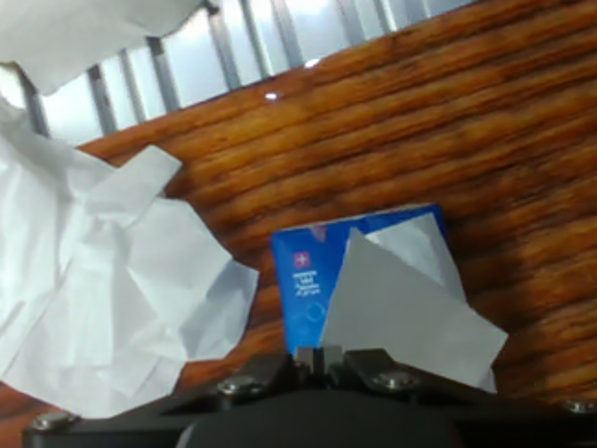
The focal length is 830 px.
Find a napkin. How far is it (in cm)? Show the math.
Pixel: (104, 294)
Opposite edges: (41, 399), (110, 166)
Span in pixels = sqrt((110 - 41)^2 + (399 - 166)^2) = 243 px
Physical span ≈ 13.5 cm
Distance = focal length * physical span / span in pixels = 830 * 13.5 / 243 = 46.1 cm
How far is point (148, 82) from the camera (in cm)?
50.2
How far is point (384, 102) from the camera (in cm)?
49.7
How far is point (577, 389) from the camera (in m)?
0.468
